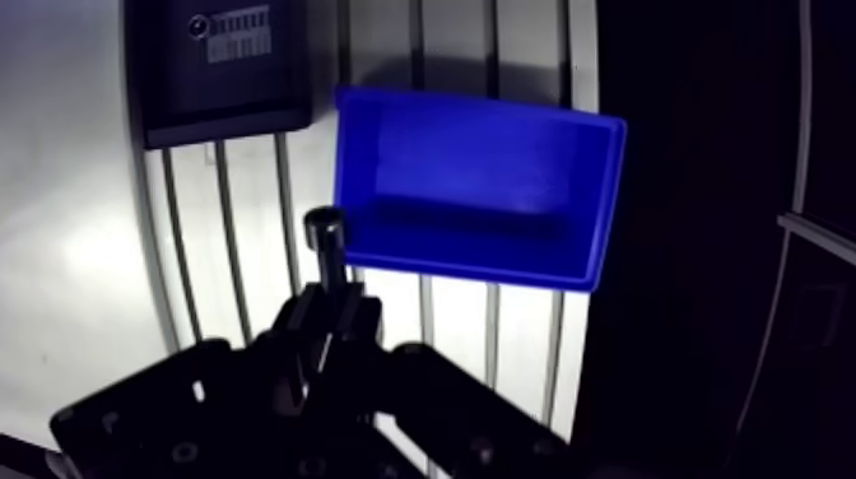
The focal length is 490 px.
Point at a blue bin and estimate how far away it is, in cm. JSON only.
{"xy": [477, 178], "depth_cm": 33.4}
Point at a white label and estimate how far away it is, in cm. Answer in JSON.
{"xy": [238, 38], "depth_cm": 30.3}
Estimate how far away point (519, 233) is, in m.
0.34
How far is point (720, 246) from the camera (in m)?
1.26
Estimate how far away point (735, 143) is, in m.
1.16
